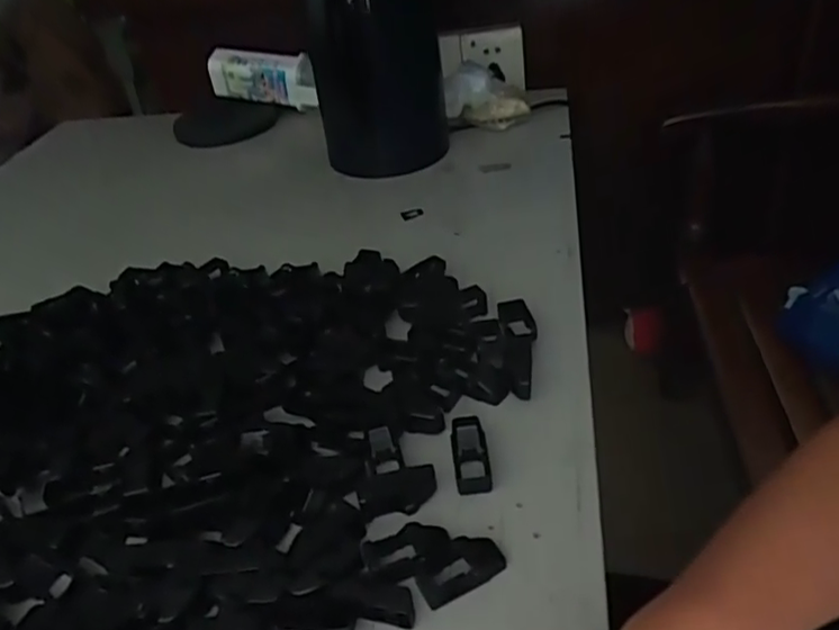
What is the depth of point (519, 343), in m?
0.508
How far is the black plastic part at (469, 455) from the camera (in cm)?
43.7
